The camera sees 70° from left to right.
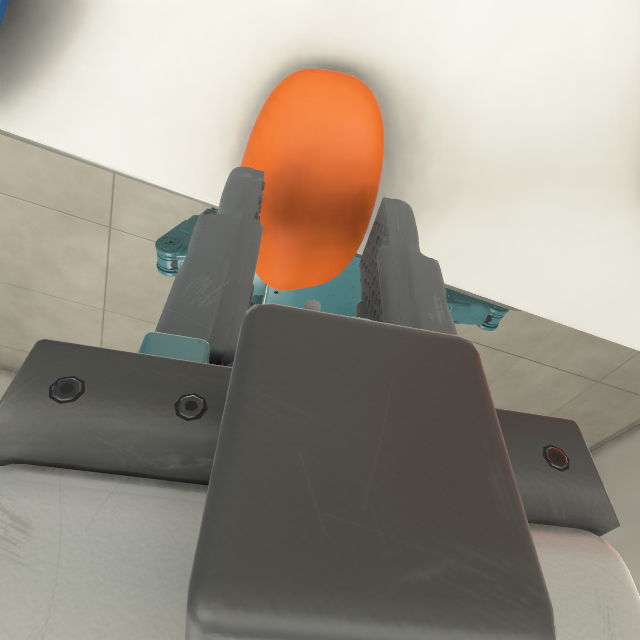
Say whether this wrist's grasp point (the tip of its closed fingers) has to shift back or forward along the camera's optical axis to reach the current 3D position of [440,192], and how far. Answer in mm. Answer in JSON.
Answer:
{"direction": "forward", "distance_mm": 42}

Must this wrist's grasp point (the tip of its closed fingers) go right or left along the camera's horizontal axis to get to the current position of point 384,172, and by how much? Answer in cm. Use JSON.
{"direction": "right", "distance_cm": 2.8}

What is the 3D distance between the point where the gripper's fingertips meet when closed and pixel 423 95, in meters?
0.07

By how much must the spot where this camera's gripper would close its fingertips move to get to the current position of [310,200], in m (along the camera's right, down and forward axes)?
(-0.002, -0.008, 0.006)

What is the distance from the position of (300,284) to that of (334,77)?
0.08 meters

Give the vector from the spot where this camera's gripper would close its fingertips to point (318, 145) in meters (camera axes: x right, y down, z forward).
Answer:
(0.001, -0.024, -0.002)

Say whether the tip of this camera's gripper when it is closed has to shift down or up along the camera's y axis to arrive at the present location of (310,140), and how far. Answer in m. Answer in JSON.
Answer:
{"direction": "up", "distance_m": 0.026}

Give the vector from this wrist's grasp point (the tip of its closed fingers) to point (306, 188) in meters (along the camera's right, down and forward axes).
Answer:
(-0.003, -0.012, 0.004)

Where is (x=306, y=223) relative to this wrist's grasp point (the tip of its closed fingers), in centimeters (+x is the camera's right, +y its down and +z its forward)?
(-0.4, -0.1, 1.2)

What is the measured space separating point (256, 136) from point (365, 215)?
4.8 centimetres

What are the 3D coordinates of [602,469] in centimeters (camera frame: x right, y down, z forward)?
(106.1, 56.1, 170.2)

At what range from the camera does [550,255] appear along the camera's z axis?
8.61 inches

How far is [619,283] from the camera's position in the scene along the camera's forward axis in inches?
9.05

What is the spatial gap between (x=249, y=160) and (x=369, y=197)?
0.05 meters

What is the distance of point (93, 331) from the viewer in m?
1.35

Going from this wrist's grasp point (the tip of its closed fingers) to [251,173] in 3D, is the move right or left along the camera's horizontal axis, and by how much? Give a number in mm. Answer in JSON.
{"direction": "left", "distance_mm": 19}

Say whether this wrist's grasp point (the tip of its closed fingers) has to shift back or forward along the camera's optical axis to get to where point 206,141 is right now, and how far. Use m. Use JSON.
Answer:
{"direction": "forward", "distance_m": 0.029}

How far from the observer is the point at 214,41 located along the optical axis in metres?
0.16

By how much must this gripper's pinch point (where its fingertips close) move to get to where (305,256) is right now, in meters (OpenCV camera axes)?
(-0.004, 0.010, 0.022)

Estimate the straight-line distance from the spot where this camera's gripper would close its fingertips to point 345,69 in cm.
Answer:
5.7
